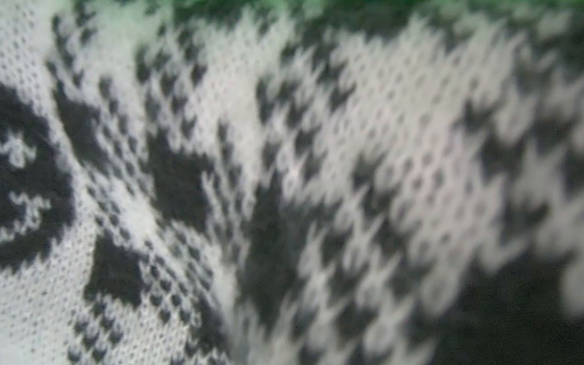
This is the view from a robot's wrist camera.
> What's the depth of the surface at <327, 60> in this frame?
Somewhere near 6.7 centimeters.
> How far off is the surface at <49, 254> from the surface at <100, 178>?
Around 3.1 centimeters, point to point.
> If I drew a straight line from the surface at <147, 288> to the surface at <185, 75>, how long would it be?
About 7.4 centimeters apart.
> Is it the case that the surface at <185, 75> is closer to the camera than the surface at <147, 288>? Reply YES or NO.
YES.
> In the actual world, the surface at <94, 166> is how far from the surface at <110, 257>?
roughly 3.3 centimeters
